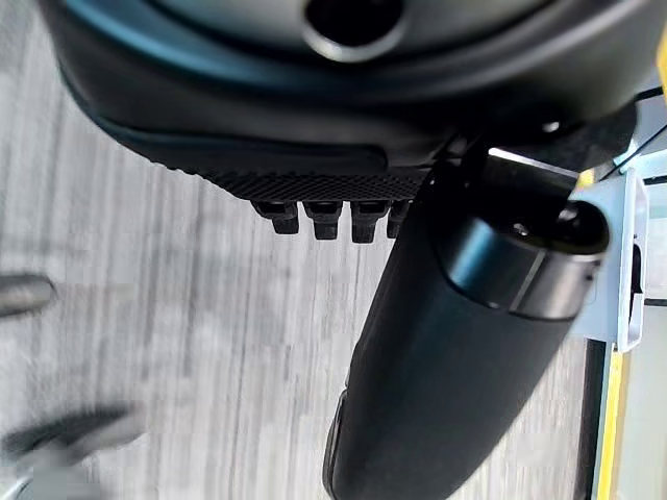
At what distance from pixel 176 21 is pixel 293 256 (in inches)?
26.12

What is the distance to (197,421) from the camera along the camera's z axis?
593 mm

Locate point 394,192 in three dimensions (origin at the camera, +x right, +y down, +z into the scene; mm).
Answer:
(12, -19, 86)

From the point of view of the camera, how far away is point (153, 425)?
0.545 metres

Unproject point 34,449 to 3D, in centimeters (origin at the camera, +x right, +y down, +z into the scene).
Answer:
(-44.7, 26.6, 43.8)

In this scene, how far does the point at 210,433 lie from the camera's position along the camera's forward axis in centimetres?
60.9

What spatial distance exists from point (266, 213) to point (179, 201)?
486 millimetres

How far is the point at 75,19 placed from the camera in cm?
4.0

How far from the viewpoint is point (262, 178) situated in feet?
0.272

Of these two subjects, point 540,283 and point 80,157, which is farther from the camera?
point 80,157

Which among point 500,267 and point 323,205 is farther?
point 323,205

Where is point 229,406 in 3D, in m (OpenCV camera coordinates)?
(-0.237, 0.288, 0.629)

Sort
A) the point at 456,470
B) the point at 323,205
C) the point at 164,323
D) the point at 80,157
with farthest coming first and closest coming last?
1. the point at 164,323
2. the point at 80,157
3. the point at 323,205
4. the point at 456,470

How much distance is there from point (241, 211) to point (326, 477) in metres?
0.583

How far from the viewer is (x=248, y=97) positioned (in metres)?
0.046

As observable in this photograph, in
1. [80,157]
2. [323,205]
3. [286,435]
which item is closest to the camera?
[323,205]

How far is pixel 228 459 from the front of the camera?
24.99 inches

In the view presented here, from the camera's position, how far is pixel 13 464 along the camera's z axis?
42.0cm

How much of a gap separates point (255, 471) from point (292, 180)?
77.6 cm

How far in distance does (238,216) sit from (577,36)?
0.630 metres

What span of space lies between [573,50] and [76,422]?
2.216 ft

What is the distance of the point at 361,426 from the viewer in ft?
0.235
